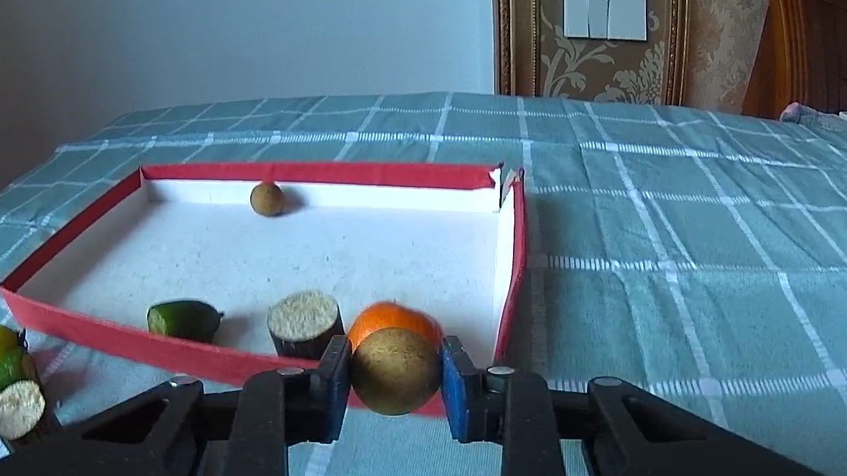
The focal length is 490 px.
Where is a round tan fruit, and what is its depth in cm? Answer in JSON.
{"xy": [397, 369], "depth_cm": 12.1}
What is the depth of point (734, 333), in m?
0.222
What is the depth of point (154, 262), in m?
0.319
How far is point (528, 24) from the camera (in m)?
0.760
